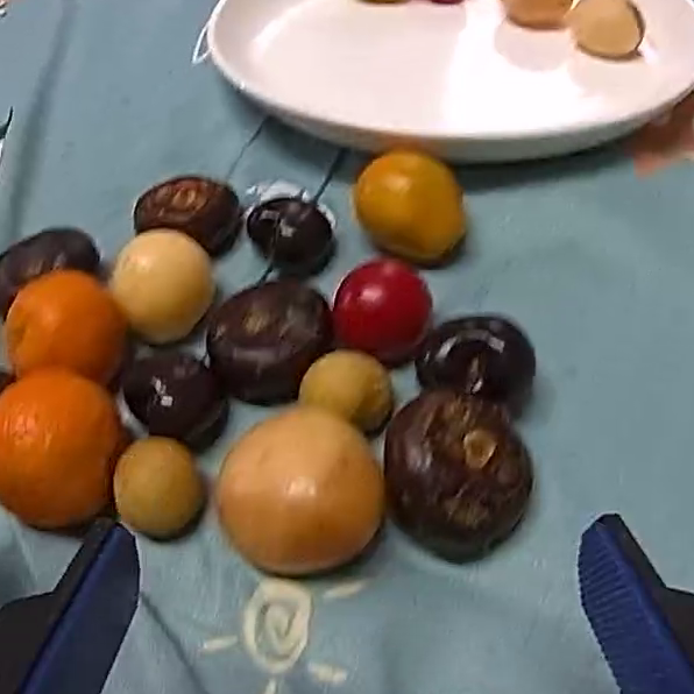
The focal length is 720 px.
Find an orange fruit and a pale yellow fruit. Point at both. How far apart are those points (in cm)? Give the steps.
Orange fruit: at (52, 440), depth ≈ 18.3 cm
Pale yellow fruit: at (162, 282), depth ≈ 23.2 cm
Offset in the image plane ≈ 5.0 cm
Depth offset = 23.2 − 18.3 = 4.9 cm
Straight-line distance = √(offset in the image plane² + depth offset²) = √(5.0² + 4.9²) = 7.0 cm
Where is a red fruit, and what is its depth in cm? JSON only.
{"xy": [382, 303], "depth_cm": 22.2}
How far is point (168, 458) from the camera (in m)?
0.194
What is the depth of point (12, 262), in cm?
25.3
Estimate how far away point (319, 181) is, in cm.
29.7
